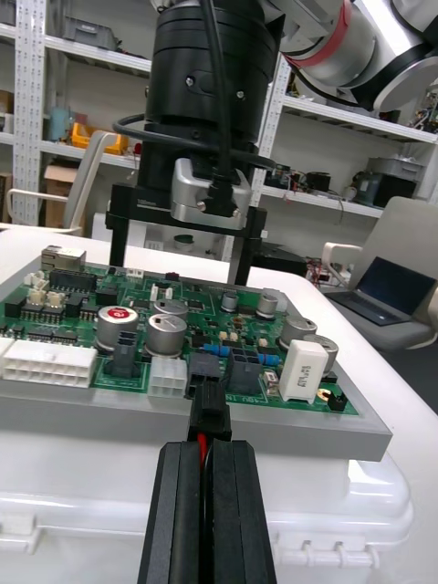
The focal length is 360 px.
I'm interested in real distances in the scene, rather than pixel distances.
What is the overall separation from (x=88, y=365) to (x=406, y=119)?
9.791 feet

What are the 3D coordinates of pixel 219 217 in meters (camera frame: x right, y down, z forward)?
(0.002, -0.037, 0.182)

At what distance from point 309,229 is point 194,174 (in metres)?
2.98

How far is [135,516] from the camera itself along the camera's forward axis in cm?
14.2

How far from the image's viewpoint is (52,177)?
2.29 m

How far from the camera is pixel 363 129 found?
8.496 feet

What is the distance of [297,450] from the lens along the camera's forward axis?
0.14m

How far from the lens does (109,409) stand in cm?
12.5

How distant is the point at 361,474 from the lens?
0.544ft

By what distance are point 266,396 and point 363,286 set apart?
1.82m

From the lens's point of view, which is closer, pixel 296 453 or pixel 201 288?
pixel 296 453

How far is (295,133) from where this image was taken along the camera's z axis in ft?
8.99

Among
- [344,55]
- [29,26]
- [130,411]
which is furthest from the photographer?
[29,26]

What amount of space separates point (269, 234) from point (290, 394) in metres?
2.93

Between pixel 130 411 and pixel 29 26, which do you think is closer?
pixel 130 411

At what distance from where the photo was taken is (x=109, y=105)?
257.4cm

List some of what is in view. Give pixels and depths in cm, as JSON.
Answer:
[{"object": "plug", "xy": [208, 414], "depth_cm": 11.3}]

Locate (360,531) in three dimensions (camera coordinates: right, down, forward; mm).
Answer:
(65, 108, 158)
